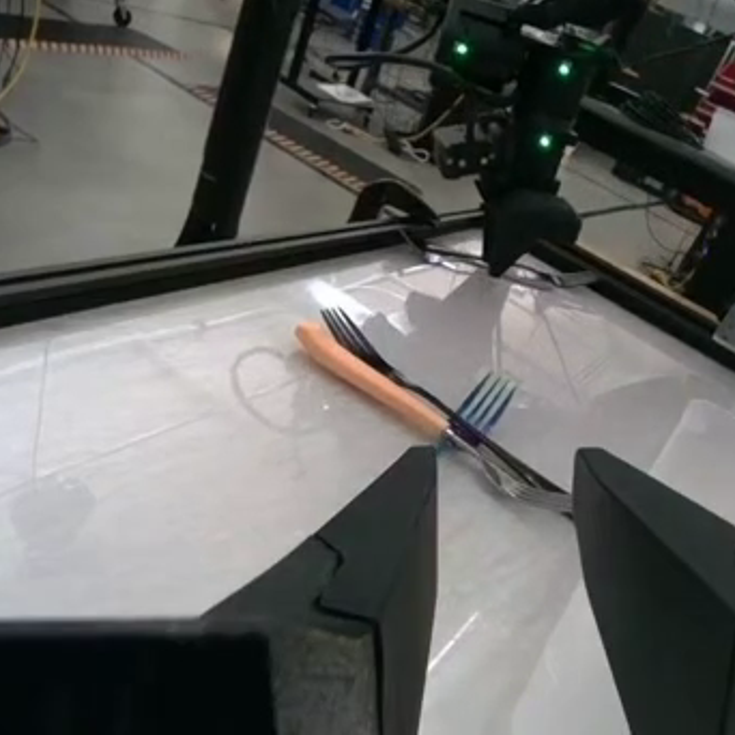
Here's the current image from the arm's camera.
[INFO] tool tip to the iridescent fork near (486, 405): 32.6 centimeters
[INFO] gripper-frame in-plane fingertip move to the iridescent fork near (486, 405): right by 1.3 centimeters, down by 12.2 centimeters
